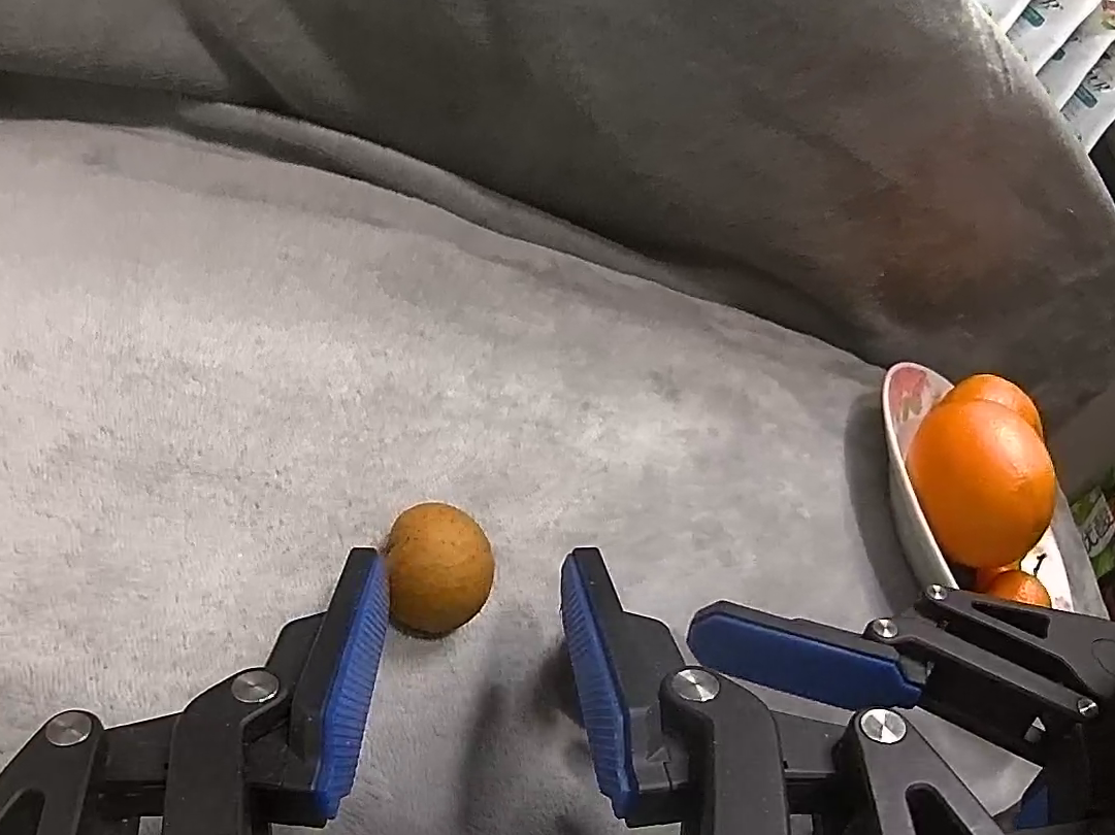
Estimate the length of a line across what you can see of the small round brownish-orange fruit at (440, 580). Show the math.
Actual span ~ 2.9 cm
Endpoints: (428, 501), (449, 634)
Span in pixels = sqrt((449 - 428)**2 + (634 - 501)**2) = 135 px
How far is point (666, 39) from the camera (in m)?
0.179
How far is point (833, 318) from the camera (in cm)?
28.9
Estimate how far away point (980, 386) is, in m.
0.234
